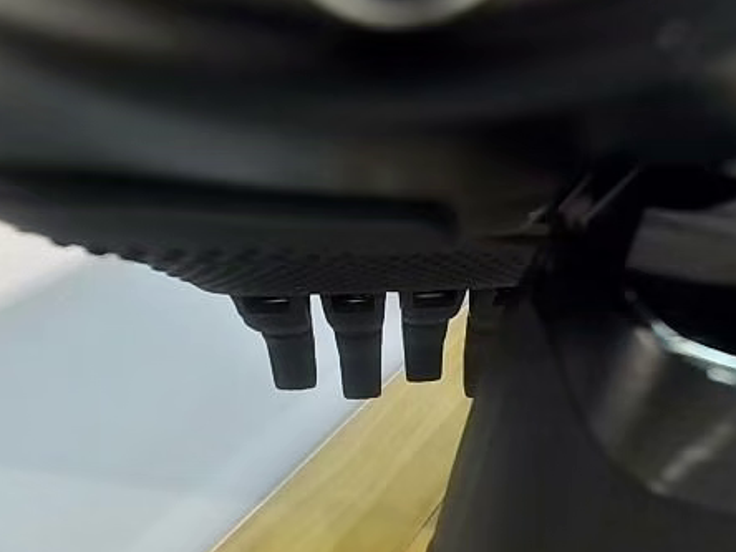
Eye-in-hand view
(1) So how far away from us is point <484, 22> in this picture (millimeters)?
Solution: about 46 mm
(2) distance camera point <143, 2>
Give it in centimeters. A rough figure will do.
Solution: about 5 cm
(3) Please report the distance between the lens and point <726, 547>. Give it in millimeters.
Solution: about 50 mm
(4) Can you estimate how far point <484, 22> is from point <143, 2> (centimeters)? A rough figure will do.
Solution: about 3 cm
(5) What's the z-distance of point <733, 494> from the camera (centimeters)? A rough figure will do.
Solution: about 5 cm
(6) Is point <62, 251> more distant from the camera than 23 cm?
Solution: yes
